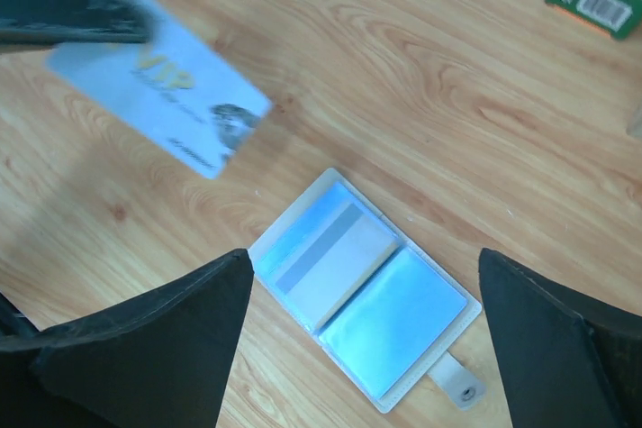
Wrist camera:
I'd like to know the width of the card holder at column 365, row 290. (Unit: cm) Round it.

10 centimetres.

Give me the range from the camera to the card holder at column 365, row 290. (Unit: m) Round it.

0.28 metres.

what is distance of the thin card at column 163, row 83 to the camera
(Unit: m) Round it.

0.19 metres.

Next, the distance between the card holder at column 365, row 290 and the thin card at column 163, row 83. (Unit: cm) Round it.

18 centimetres.

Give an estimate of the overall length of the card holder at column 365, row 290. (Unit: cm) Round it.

16 centimetres.

